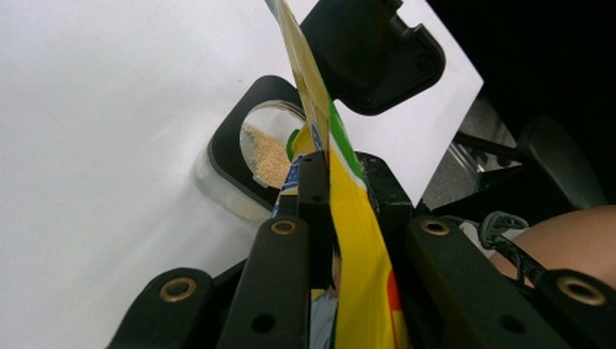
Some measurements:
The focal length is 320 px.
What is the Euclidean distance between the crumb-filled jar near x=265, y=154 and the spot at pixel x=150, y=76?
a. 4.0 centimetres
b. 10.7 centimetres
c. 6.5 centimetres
b
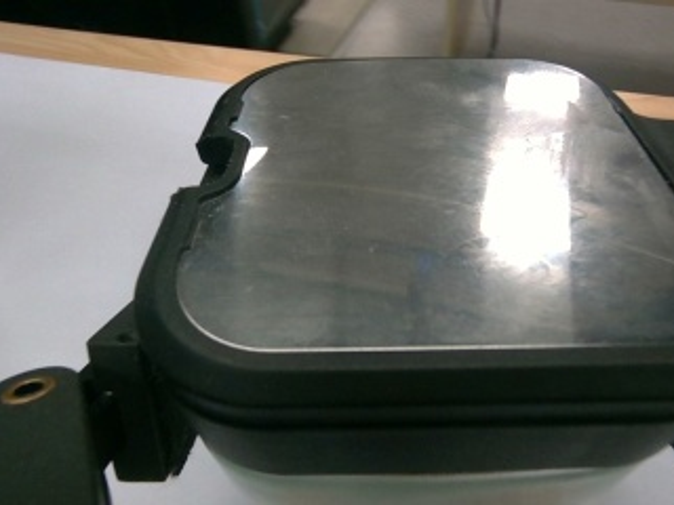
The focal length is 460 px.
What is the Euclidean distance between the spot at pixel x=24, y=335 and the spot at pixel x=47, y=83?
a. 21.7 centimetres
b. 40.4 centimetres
a
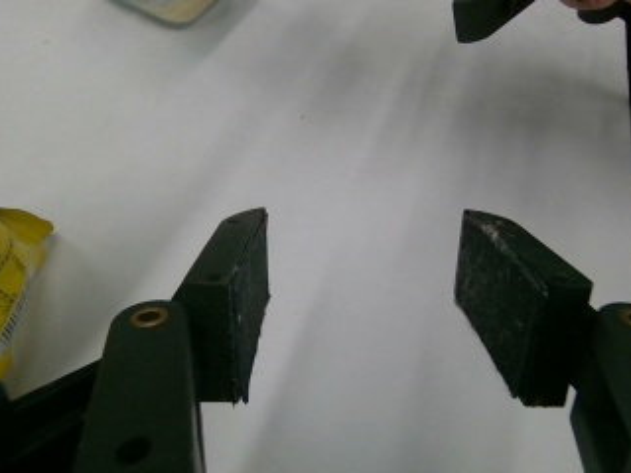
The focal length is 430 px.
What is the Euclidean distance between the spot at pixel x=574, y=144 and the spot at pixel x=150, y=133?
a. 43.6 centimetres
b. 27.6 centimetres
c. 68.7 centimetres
b
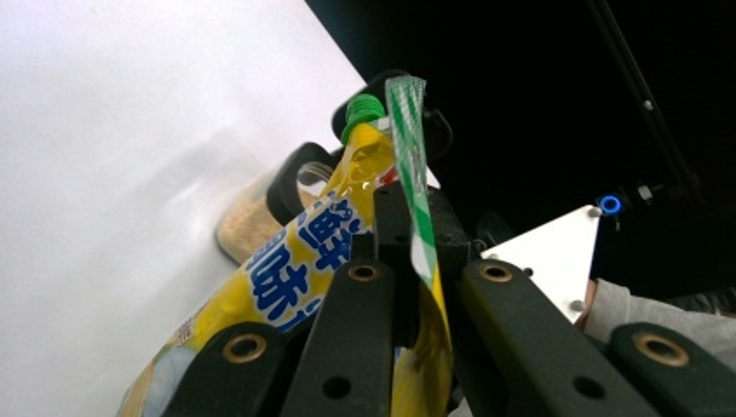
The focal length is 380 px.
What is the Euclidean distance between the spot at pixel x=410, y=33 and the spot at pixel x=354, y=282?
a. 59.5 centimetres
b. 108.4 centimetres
b
